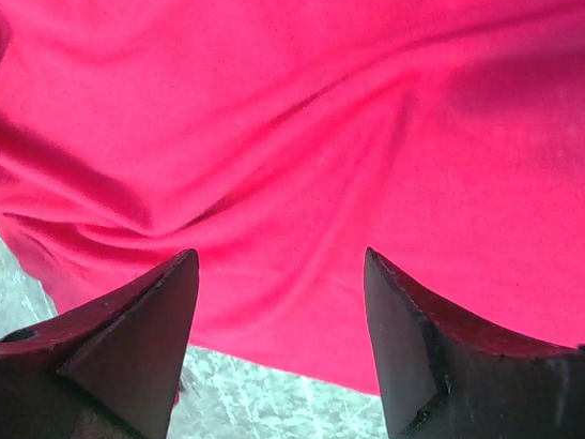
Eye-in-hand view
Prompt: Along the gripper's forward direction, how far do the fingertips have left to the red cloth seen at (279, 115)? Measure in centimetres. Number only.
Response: 9.4

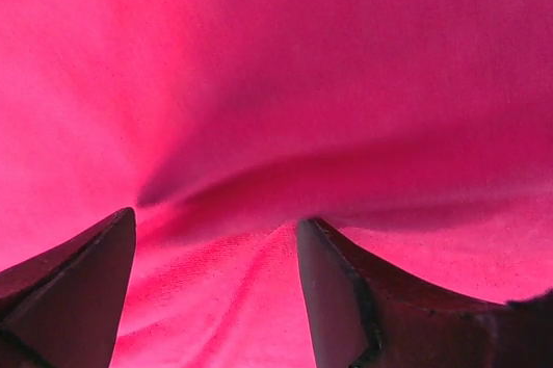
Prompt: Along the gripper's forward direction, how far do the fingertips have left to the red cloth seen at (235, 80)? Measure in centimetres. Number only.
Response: 1.4

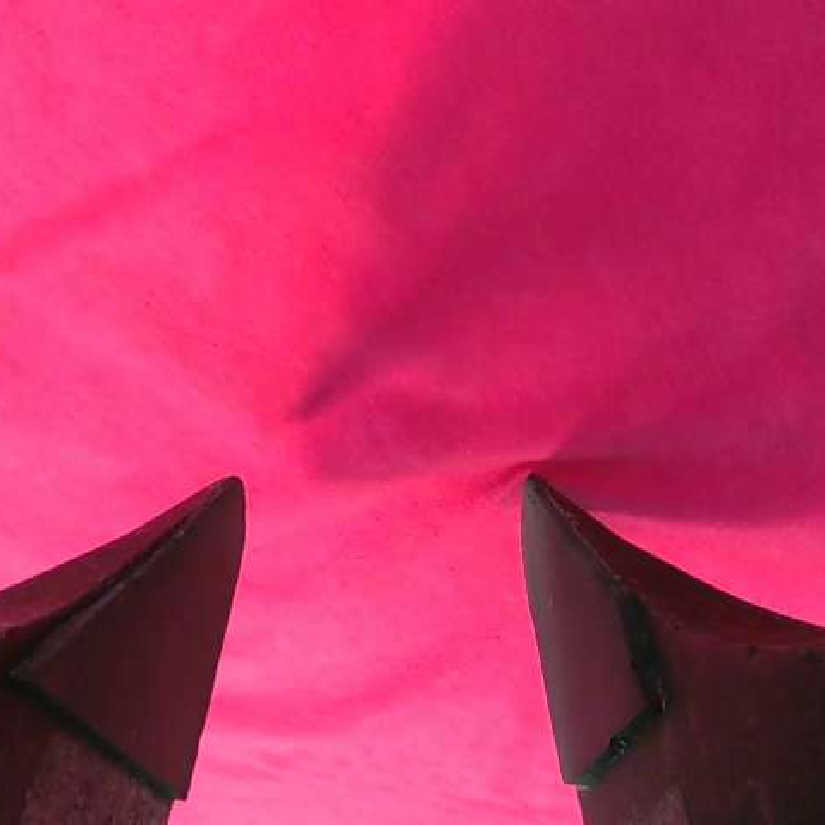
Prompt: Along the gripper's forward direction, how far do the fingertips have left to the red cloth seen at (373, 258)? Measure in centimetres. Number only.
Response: 2.0

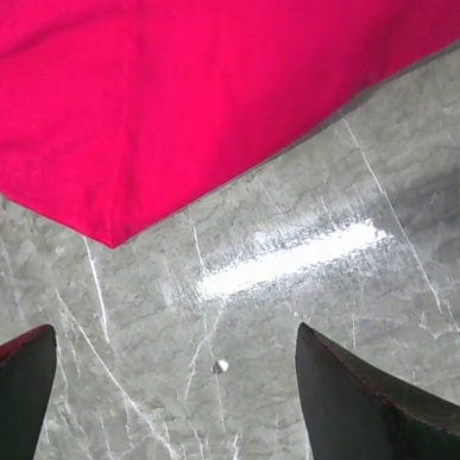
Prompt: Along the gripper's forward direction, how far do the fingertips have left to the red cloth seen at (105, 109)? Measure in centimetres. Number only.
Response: 12.5

